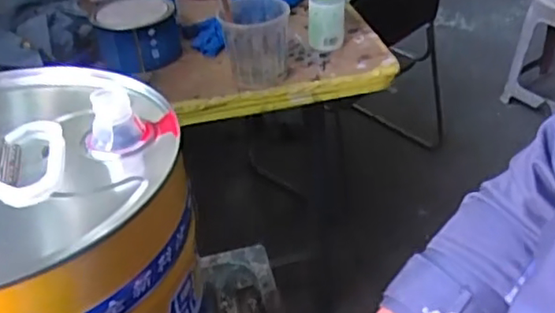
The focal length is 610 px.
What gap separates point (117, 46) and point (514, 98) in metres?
1.626

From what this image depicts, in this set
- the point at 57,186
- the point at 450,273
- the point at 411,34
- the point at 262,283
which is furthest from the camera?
the point at 411,34

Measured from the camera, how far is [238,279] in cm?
77.2

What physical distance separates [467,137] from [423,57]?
0.423 m

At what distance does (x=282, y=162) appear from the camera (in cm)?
202.8

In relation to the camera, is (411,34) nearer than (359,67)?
No

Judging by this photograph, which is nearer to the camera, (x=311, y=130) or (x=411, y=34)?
(x=411, y=34)

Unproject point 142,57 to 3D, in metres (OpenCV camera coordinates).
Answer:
(-0.221, -0.163, 1.009)

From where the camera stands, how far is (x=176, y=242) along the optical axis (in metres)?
0.438

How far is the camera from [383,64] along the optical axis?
95.4cm

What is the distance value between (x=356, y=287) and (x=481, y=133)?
2.580 feet

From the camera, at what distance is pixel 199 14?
1.239 metres

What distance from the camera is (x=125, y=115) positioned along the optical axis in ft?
1.472

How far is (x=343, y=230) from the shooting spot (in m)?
1.789

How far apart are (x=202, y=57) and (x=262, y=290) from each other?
0.437 m

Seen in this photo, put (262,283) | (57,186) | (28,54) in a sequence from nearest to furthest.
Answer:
1. (57,186)
2. (262,283)
3. (28,54)

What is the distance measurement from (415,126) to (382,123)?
0.376 feet

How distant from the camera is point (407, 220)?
6.133 ft

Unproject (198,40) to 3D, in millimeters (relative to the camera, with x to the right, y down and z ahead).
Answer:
(-139, -204, 1072)

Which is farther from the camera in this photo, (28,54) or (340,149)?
(340,149)

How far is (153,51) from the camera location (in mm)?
999

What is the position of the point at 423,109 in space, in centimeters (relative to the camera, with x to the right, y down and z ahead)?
(49.1, -15.6, 200.2)

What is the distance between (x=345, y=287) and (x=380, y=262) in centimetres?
13.0
